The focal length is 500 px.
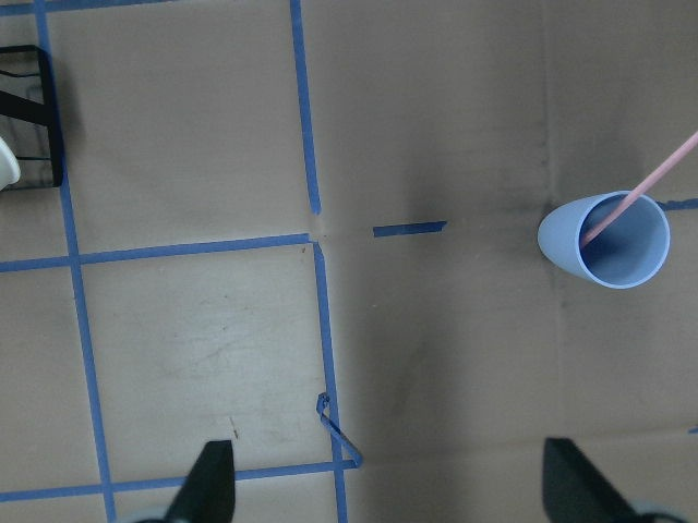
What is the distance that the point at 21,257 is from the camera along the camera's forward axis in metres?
0.494

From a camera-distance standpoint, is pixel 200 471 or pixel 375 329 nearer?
pixel 200 471

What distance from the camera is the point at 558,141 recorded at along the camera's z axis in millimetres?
496

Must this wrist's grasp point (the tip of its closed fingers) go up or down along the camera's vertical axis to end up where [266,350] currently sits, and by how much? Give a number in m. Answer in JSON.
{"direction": "down", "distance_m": 0.032}

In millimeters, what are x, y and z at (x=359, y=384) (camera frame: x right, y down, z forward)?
(6, 127, 518)

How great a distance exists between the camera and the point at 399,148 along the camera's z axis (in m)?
0.493

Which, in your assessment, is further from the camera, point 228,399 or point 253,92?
point 228,399

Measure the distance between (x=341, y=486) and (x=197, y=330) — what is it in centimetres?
22.1

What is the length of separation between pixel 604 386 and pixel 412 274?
0.234 meters

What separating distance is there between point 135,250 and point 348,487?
0.327 metres

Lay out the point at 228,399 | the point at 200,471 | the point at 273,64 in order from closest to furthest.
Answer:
the point at 200,471 < the point at 273,64 < the point at 228,399

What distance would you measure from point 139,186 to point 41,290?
142 mm

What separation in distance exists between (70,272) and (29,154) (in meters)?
0.119

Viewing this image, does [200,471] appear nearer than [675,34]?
Yes

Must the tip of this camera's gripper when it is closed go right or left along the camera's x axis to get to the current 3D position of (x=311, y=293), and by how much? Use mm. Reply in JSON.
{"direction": "left", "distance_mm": 54}

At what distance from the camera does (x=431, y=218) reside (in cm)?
50.1

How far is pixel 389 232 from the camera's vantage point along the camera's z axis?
19.75 inches

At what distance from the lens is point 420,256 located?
1.657ft

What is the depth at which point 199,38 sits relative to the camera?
47.8cm

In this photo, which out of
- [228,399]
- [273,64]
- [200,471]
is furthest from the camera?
[228,399]

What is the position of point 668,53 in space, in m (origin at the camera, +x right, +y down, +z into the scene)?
(0.307, -0.202, 0.490)

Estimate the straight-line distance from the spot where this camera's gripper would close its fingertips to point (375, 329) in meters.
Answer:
0.352

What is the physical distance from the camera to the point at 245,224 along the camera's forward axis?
1.632 ft

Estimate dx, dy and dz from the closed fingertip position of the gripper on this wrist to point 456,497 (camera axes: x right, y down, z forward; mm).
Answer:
(97, 192, 373)

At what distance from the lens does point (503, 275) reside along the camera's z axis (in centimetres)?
50.9

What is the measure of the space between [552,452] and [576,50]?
0.462 metres

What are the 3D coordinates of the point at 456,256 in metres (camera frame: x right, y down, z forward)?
(0.103, -0.004, 0.506)
